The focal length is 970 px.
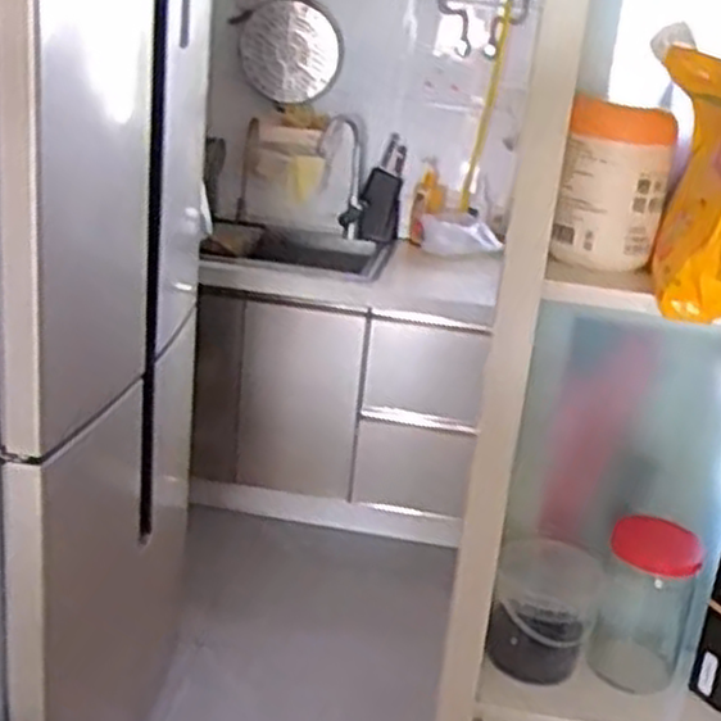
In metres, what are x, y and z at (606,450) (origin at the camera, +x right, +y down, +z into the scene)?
(0.287, 0.105, 1.130)

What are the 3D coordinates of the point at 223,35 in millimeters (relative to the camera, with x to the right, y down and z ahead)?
(-342, -816, 2418)

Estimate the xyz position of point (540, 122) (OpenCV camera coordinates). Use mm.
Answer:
(153, -202, 815)

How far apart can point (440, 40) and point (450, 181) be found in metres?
0.365

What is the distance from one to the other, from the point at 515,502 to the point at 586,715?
0.258m

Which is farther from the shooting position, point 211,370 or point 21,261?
point 211,370

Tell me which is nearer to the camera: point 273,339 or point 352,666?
point 352,666

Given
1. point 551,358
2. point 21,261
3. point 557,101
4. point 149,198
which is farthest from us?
point 149,198

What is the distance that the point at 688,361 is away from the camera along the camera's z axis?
1.099 m

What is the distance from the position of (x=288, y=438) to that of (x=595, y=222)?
1781mm

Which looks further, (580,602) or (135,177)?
(135,177)

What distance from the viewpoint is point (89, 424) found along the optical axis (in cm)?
146.4

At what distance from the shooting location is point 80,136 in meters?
1.459

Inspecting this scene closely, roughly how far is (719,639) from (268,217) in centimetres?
187.2

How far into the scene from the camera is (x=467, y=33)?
244.7cm

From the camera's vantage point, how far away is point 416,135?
256.2 cm

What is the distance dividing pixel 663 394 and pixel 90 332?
2.819 feet

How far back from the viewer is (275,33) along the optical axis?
242.6cm

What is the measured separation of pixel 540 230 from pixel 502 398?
0.540ft

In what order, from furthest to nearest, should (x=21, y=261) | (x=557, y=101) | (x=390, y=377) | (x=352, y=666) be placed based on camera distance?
(x=390, y=377) > (x=352, y=666) > (x=21, y=261) > (x=557, y=101)

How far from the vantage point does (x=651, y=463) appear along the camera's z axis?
1141 mm

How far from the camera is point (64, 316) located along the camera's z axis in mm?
1506

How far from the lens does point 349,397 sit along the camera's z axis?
2539mm
